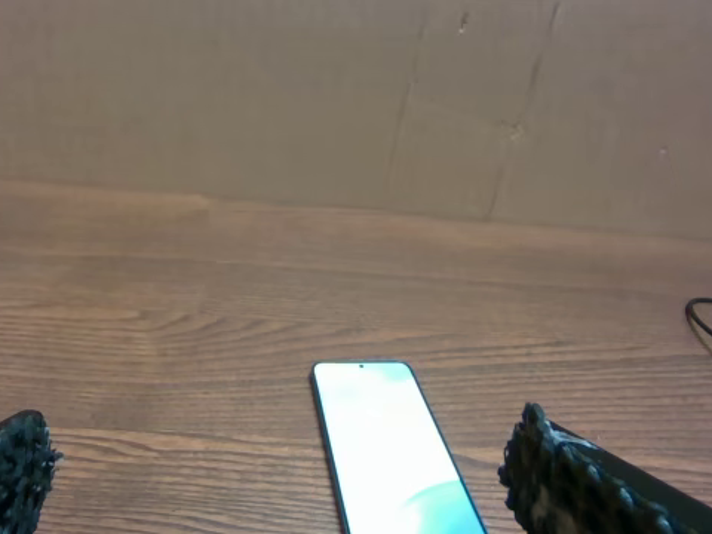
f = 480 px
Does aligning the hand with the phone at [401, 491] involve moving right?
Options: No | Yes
Yes
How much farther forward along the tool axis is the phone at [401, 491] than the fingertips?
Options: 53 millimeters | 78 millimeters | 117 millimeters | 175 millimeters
117 millimeters
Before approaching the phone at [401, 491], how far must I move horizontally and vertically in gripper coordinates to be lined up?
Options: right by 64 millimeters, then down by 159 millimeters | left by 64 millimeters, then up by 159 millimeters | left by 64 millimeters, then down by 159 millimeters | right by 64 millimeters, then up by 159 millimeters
right by 64 millimeters, then down by 159 millimeters
